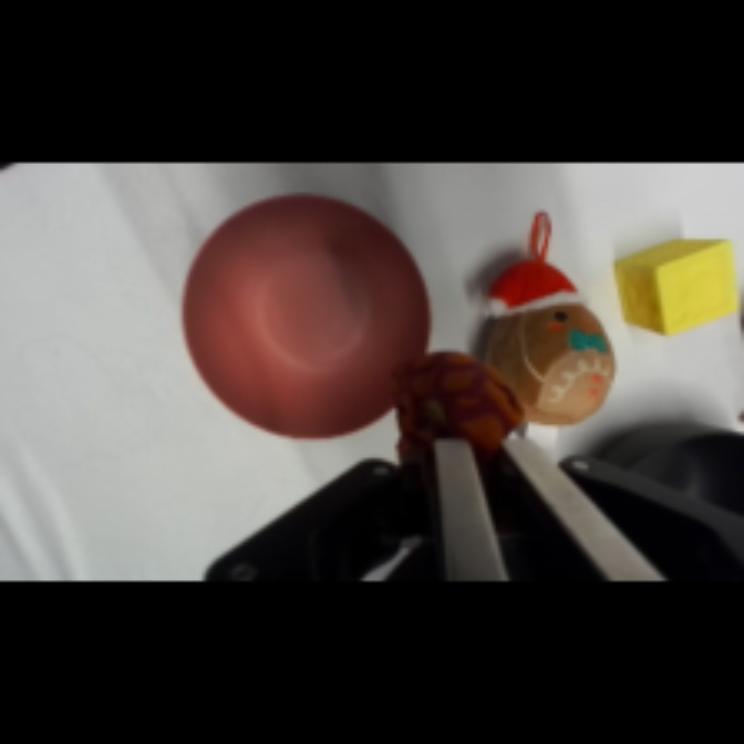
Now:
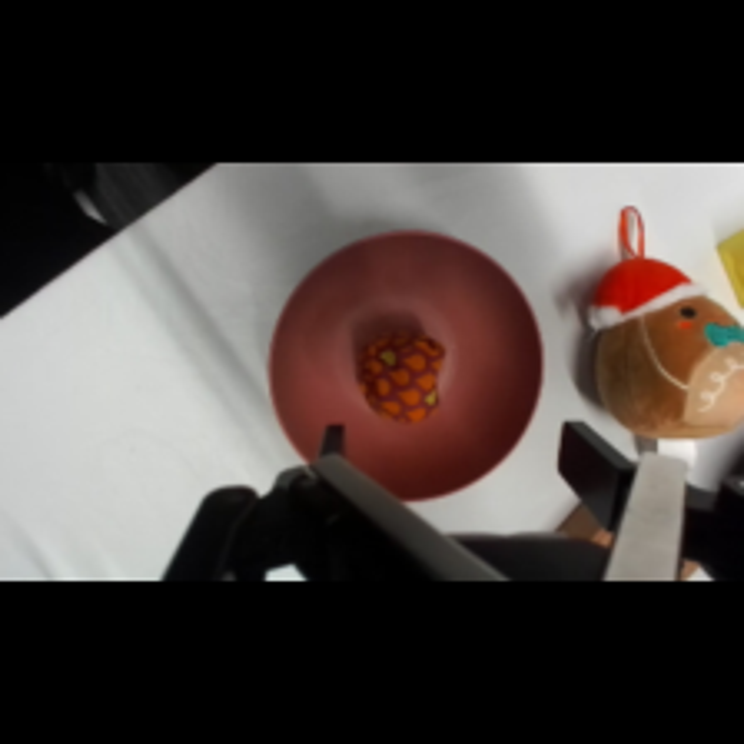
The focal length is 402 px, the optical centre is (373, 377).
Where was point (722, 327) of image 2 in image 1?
[585, 333]
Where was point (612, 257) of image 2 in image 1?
[521, 255]
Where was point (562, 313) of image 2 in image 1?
[470, 299]
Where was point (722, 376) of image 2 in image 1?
[572, 375]
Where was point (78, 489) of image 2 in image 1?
out of view
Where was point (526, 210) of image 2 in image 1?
[452, 197]
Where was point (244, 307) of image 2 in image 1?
[176, 236]
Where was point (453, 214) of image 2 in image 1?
[385, 186]
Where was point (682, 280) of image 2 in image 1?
[566, 287]
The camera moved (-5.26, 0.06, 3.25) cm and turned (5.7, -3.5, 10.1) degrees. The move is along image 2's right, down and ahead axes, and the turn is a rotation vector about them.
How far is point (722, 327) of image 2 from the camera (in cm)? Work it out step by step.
Same point in image 1: (585, 333)
Lens distortion: small
With the camera's turn undone = (585, 333) rotated by (-5.7, 3.5, -10.1) degrees = (607, 333)
Disparity in x = 607 - 722 = -115 px
Pixels from centre = 607 - 373 = 234 px
Depth = (focal length × move right - pixels from centre × move ahead) / disparity = (402 × (-5.26) - 234 × 3.25) / (-115) = (-2114.52 - 760.5) / (-115) = -2875.02 / (-115) = 25.0 cm
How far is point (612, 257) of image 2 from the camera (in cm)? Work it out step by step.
Same point in image 1: (521, 255)
Lens distortion: small
With the camera's turn undone = (521, 255) rotated by (-5.7, 3.5, -10.1) degrees = (524, 269)
Disparity in x = 524 - 612 = -88 px
Pixels from centre = 524 - 373 = 151 px
Depth = (focal length × move right - pixels from centre × move ahead) / disparity = (402 × (-5.26) - 151 × 3.25) / (-88) = (-2114.52 - 490.75) / (-88) = -2605.27 / (-88) = 29.6 cm
